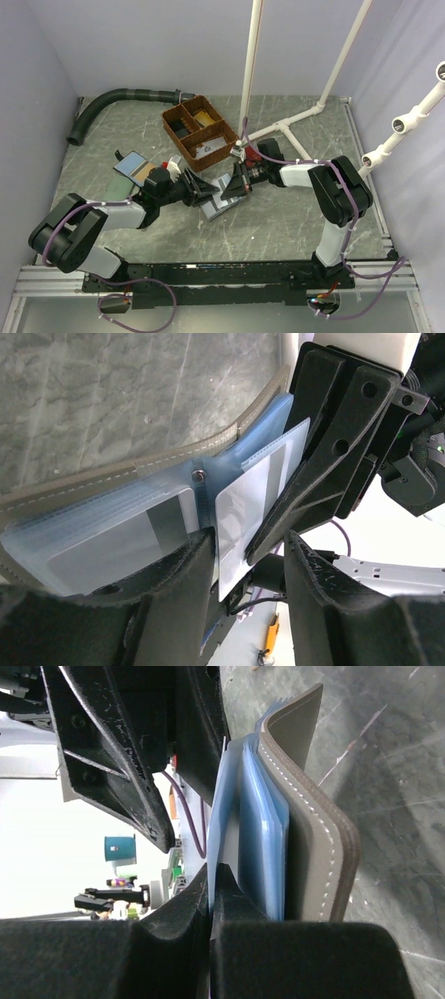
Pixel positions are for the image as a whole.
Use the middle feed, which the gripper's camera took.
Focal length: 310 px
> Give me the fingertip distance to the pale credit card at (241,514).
0.012 m
